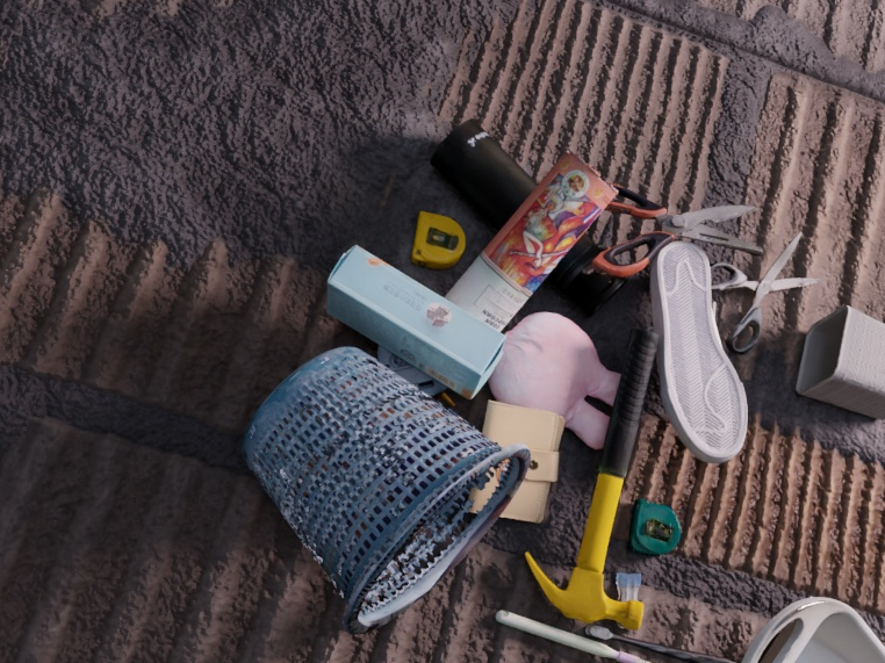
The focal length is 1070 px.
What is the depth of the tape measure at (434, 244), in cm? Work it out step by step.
Opposite edges: (437, 213), (437, 269)
True span across the line of sight: about 6.0 cm
Span in pixels = 269 - 213 = 56 px
Depth = focal length * true span / span in pixels = 1070 * 6.0 / 56 = 114.6 cm
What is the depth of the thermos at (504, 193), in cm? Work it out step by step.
Opposite edges: (447, 135), (608, 301)
True span across the line of sight: about 25.3 cm
Span in pixels = sqrt((608 - 447)^2 + (301 - 135)^2) = 231 px
Depth = focal length * true span / span in pixels = 1070 * 25.3 / 231 = 117.2 cm
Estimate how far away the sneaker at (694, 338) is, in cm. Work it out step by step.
Opposite edges: (662, 247), (721, 462)
True span across the line of sight: about 24.0 cm
Span in pixels = sqrt((721 - 662)^2 + (462 - 247)^2) = 223 px
Depth = focal length * true span / span in pixels = 1070 * 24.0 / 223 = 115.2 cm
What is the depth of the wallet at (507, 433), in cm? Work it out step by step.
Opposite edges: (527, 407), (511, 520)
True span across the line of sight: about 11.5 cm
Span in pixels = sqrt((527 - 511)^2 + (520 - 407)^2) = 114 px
Depth = focal length * true span / span in pixels = 1070 * 11.5 / 114 = 107.9 cm
